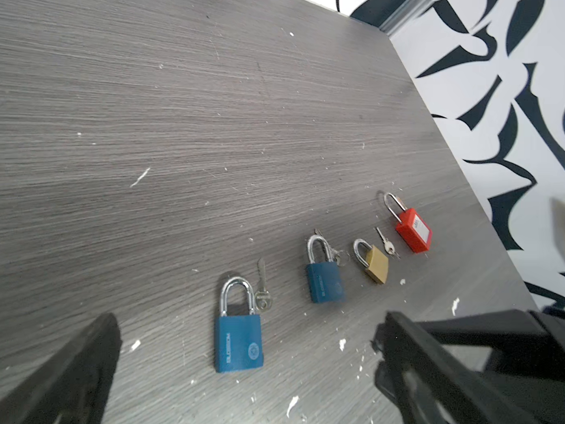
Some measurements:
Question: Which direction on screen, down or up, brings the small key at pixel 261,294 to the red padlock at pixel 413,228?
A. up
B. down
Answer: A.

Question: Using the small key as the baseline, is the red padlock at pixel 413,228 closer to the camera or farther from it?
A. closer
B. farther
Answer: B.

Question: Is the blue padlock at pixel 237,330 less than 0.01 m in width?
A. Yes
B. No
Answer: B.

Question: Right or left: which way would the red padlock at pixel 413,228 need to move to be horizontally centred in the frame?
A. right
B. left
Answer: B.

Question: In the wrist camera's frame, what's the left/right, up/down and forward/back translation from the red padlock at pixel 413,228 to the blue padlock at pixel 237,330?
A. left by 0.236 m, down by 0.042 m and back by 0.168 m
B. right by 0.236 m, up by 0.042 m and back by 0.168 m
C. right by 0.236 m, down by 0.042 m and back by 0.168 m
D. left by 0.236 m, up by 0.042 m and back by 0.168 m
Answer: A.

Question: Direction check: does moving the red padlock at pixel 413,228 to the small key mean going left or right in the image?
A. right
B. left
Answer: B.

